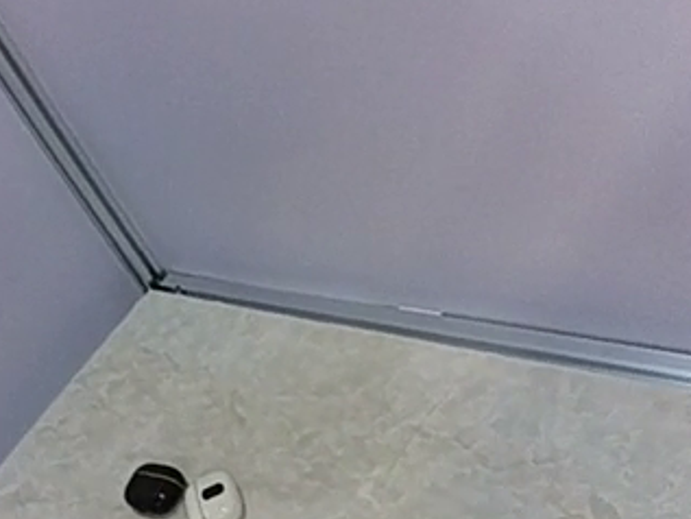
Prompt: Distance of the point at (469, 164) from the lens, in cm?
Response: It's roughly 52.5 centimeters from the lens.

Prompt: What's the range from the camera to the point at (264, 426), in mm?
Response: It's roughly 630 millimeters from the lens.

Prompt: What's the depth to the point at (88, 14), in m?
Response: About 0.619 meters.

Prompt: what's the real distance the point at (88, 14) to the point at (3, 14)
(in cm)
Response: Around 14.1 centimeters.

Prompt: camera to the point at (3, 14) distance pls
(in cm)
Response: About 68.4 centimeters.

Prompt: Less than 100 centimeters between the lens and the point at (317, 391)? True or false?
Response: true

